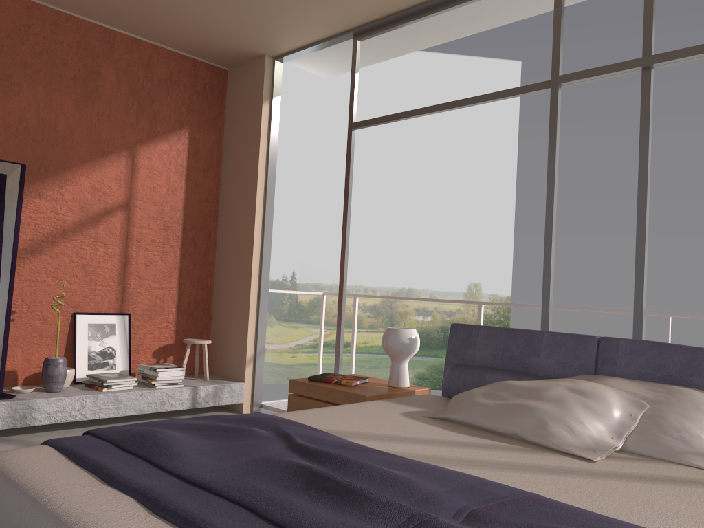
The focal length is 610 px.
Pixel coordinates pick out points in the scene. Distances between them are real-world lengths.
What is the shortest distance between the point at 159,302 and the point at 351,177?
2031 mm

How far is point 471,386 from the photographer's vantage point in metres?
3.05

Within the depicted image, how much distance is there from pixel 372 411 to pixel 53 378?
2696mm

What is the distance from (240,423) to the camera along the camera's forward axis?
7.35 feet

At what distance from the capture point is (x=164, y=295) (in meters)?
5.35

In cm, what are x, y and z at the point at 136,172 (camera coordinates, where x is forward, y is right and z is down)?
(516, -182, -78)

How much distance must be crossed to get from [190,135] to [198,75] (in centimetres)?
57

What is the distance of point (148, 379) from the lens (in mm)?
4802

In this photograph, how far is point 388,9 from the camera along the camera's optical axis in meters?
4.43

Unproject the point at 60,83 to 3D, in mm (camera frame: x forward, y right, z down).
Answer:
(4713, -2251, -1395)

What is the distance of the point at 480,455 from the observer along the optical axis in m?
2.08

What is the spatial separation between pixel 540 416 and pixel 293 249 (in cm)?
2017

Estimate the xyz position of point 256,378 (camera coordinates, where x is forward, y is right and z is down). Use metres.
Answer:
(5.32, -0.83, 1.00)

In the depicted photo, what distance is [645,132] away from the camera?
10.6ft

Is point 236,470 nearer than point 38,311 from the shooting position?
Yes

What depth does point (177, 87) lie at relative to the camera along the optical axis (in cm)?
543

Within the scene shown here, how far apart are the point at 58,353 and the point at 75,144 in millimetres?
1643

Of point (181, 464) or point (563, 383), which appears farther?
point (563, 383)

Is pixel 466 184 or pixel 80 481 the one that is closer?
pixel 80 481

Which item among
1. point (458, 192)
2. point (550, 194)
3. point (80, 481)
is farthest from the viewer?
point (458, 192)

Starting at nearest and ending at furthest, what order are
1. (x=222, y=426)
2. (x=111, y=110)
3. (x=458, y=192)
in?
(x=222, y=426)
(x=111, y=110)
(x=458, y=192)

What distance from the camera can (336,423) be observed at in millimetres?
2446

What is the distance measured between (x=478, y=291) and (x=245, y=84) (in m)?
18.5
